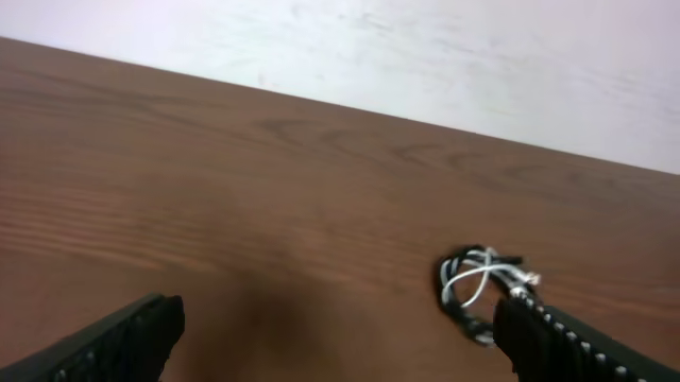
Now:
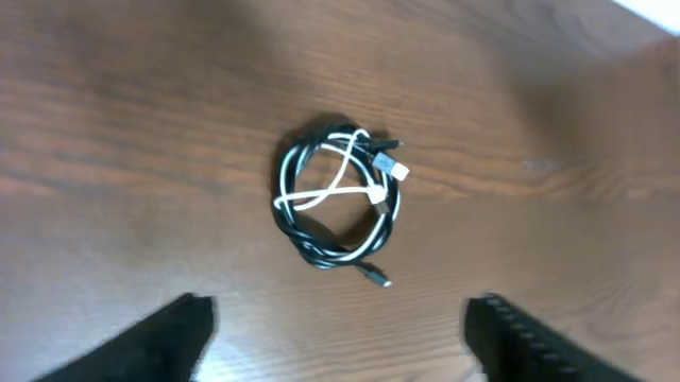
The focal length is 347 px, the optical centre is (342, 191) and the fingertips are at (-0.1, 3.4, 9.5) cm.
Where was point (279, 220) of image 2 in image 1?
[447, 310]
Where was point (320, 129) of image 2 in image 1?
[460, 250]
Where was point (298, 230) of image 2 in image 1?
[463, 313]
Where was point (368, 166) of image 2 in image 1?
[505, 273]
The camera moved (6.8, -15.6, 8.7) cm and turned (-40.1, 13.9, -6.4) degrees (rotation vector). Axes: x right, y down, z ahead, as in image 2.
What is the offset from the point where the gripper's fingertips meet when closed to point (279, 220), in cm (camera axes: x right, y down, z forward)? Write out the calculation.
Match in image 1: (447, 310)
Lens distortion: small
With the camera's turn undone = (447, 310) rotated by (40.1, -13.9, 6.4) degrees = (358, 62)
Disparity in y = 62 - 220 = -158 px
Pixels from centre = 62 - 191 = -129 px
Depth = (focal length · move down - pixels from centre · move ahead) / disparity = (347 · (-15.6) - (-129) · 8.7) / (-158) = (-5413.2 - (-1122.3)) / (-158) = -4290.9 / (-158) = 27.2 cm
Right of the camera = (x - centre x) · depth / focal length = (279 - 342) · 27.2 / 347 = -4.9 cm
Down from the camera = (y - centre y) · depth / focal length = (220 - 191) · 27.2 / 347 = 2.3 cm
From the fingertips = (right, down, depth) - fingertips = (-4.9, 2.3, 27.2) - (-0.1, 3.4, 9.5) = (-4.8, -1.1, 17.7) cm
Is that point where the fingertips would close? no
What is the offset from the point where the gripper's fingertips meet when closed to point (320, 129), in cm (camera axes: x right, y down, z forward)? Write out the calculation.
Match in image 1: (460, 250)
Lens distortion: small
With the camera's turn undone = (460, 250) rotated by (40.1, -13.9, 6.4) degrees = (385, 0)
Disparity in y = 0 - 129 = -129 px
Pixels from centre = 0 - 191 = -191 px
Depth = (focal length · move down - pixels from centre · move ahead) / disparity = (347 · (-15.6) - (-191) · 8.7) / (-129) = (-5413.2 - (-1661.7)) / (-129) = -3751.5 / (-129) = 29.1 cm
Right of the camera = (x - centre x) · depth / focal length = (320 - 342) · 29.1 / 347 = -1.8 cm
Down from the camera = (y - centre y) · depth / focal length = (129 - 191) · 29.1 / 347 = -5.2 cm
From the fingertips = (right, down, depth) - fingertips = (-1.8, -5.2, 29.1) - (-0.1, 3.4, 9.5) = (-1.7, -8.6, 19.6) cm
Is that point where the fingertips would close? no
